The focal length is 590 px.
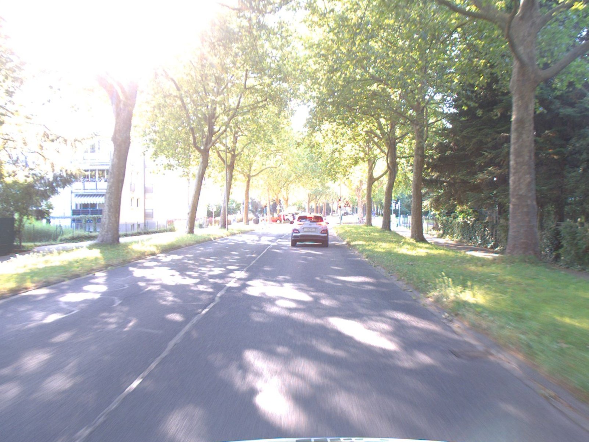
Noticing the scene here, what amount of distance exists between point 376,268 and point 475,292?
6359mm

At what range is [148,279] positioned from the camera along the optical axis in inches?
545

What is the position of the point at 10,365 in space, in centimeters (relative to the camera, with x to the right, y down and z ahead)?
(-281, 137, 598)

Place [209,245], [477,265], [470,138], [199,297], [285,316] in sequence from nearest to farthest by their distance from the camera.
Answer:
[285,316] → [199,297] → [477,265] → [209,245] → [470,138]

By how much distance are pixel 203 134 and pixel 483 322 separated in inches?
1396

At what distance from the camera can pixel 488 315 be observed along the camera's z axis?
8.14m

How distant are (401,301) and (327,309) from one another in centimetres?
162

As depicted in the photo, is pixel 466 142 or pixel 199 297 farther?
pixel 466 142

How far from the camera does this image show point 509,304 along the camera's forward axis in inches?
340

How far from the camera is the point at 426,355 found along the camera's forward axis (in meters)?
6.45

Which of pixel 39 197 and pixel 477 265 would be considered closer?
pixel 477 265

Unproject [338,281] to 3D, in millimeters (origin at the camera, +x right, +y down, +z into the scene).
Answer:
(1000, 1299, 13395)

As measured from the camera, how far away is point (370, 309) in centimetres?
949

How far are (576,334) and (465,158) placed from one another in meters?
24.7

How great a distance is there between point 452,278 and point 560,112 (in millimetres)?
14289

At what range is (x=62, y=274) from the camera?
1387 cm

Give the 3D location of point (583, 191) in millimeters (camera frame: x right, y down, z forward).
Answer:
(11155, -1083, 22639)

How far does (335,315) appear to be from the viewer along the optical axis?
8824 mm

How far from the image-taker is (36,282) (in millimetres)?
12382

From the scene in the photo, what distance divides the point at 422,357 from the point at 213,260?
1321 centimetres

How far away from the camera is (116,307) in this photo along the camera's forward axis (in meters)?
9.70

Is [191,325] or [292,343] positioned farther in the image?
[191,325]

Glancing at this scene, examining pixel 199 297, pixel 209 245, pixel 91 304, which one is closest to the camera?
pixel 91 304
